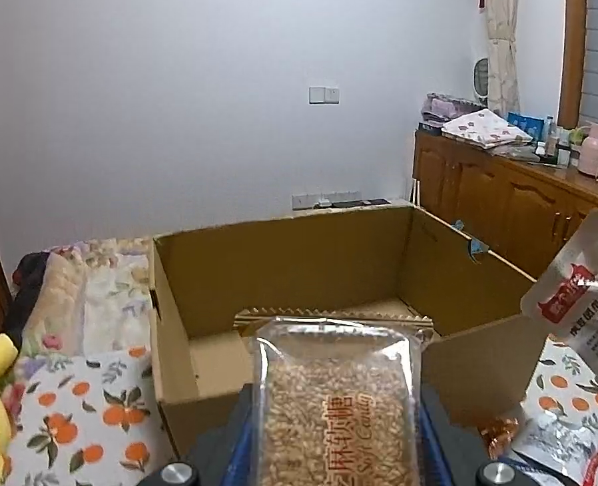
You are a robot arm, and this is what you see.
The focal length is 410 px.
depth order the open cardboard box at (331,253) vs the wooden sideboard at (544,199) - farther: The wooden sideboard
estimated 3D distance, the sesame candy bar at (337,466) to pixel (174,333): 28.0 centimeters
closer to camera (pixel (542,92) vs the sesame candy bar at (337,466)): The sesame candy bar at (337,466)
pixel (174,333) distance to camera: 34.1 centimeters
camera-nearest of the orange-print bedspread at (91,433) and pixel (293,182): The orange-print bedspread at (91,433)
pixel (272,193) camera depth: 226.3 centimeters
